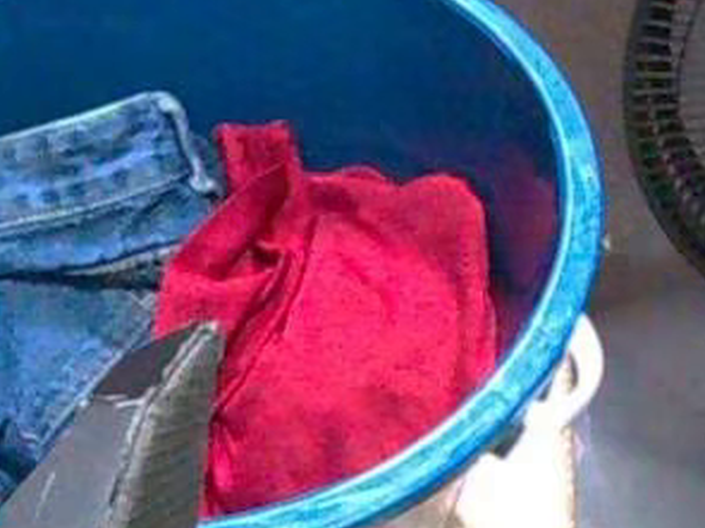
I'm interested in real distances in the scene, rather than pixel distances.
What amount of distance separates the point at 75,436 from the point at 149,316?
0.403 m

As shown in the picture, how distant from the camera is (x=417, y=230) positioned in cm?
48.3

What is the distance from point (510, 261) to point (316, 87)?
146 millimetres

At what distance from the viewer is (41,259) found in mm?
460

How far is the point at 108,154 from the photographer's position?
1.522ft

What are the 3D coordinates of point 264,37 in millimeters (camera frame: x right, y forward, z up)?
(-45, 500, 115)

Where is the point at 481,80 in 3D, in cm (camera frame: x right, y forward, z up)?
(5.7, 43.5, 8.1)

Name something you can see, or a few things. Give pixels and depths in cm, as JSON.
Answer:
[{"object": "crumpled red cloth", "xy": [347, 304], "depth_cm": 47.5}]

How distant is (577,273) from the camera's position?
1.081 ft

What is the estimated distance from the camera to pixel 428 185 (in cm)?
48.5

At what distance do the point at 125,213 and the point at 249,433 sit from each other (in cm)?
11.9

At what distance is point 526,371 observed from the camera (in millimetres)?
305

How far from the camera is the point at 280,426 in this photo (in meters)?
0.459

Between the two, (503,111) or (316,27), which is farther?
(316,27)

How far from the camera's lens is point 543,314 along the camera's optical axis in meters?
0.320

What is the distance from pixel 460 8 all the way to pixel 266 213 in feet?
0.482

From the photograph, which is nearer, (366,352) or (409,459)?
(409,459)
